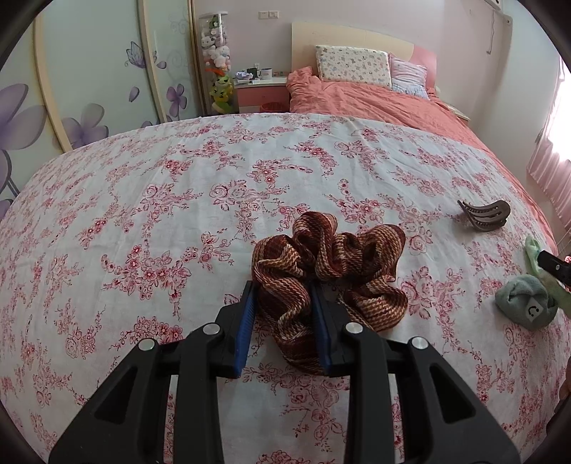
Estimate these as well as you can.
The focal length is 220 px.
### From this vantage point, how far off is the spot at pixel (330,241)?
approx. 11.5 centimeters

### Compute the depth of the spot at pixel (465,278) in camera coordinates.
approx. 13.0 centimeters

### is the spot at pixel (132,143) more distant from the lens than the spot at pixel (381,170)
yes

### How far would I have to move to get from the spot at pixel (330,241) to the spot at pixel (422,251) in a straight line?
approx. 9.0 centimeters

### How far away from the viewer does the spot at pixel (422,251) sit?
approx. 14.8 centimeters

